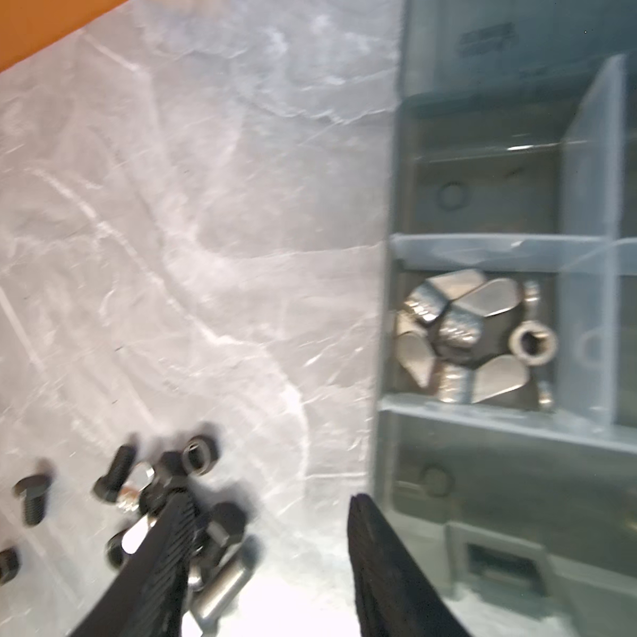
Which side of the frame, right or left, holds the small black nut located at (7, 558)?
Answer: left
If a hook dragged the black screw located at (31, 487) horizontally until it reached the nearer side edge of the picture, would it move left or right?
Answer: left
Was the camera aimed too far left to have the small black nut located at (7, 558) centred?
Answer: no
